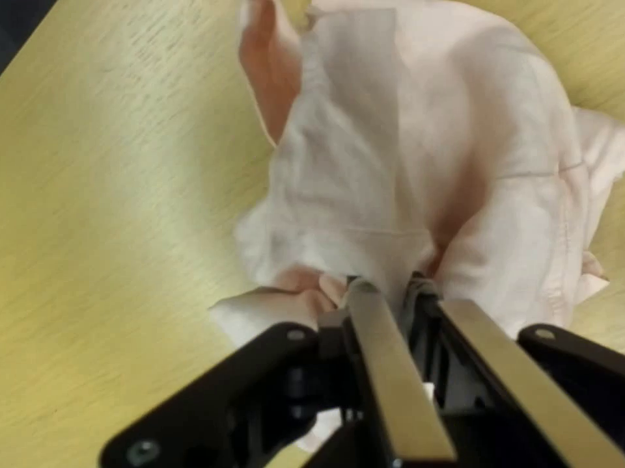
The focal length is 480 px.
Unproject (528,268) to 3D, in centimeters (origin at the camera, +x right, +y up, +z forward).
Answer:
(7.4, -1.2, 16.5)

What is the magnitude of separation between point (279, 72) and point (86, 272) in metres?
0.196

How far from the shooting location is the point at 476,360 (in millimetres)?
112

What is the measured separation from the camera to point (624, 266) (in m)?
0.240

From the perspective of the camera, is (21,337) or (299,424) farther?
(21,337)

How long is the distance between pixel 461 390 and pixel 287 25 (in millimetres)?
177

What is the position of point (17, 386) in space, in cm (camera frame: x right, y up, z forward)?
(-24.4, -12.7, 39.0)

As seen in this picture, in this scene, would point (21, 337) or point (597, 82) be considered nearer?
point (597, 82)

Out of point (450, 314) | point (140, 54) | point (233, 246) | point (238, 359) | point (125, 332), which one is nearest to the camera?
point (238, 359)

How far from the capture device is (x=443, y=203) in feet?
0.668

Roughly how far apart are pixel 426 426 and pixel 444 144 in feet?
0.483

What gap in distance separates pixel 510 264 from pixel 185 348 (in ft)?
0.783

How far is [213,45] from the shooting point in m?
0.242

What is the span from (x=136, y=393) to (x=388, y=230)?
0.288 meters

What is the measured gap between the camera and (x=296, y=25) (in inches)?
9.03

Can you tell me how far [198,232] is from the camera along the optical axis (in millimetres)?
290

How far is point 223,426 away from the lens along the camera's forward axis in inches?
3.33

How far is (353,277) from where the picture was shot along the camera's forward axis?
0.526 feet

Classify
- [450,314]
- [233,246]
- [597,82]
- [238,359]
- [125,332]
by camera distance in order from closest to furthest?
[238,359], [450,314], [597,82], [233,246], [125,332]

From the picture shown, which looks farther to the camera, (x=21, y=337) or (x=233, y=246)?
(x=21, y=337)

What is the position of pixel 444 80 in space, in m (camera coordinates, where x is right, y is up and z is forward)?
(0.055, 0.064, 0.201)

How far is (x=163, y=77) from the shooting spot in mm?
255

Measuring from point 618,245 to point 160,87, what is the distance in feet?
0.812
